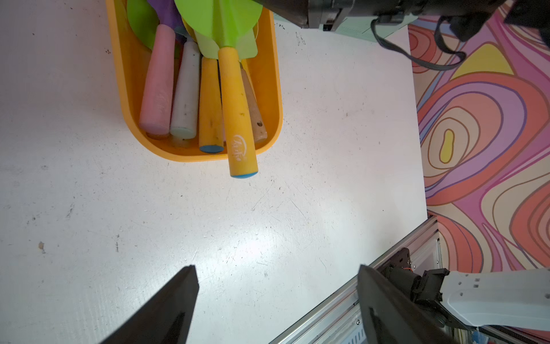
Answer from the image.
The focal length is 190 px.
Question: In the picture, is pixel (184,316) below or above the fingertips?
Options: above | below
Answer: below

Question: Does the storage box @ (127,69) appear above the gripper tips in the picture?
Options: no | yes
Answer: yes

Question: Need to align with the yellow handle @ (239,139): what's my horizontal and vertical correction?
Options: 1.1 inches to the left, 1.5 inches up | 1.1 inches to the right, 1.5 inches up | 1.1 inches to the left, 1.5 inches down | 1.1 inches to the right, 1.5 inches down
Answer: 1.1 inches to the left, 1.5 inches up

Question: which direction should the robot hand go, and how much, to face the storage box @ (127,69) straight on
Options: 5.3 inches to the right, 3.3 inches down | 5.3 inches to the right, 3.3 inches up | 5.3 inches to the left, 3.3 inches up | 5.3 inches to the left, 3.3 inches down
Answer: 5.3 inches to the left, 3.3 inches up

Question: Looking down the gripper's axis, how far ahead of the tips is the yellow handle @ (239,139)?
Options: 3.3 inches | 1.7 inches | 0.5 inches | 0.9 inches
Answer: 3.3 inches

